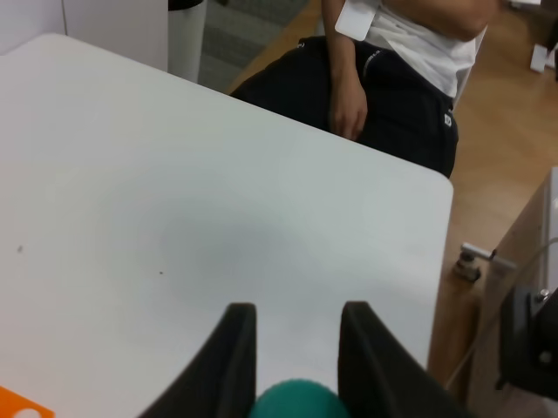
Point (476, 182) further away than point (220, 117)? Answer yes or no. Yes.
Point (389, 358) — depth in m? About 0.089 m from the camera.
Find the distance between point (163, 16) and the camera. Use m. Estimated at 0.842 m.
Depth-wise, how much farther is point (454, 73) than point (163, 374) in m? Something like 0.639 m.
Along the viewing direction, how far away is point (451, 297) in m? Point (451, 297) sits about 1.343 m away.
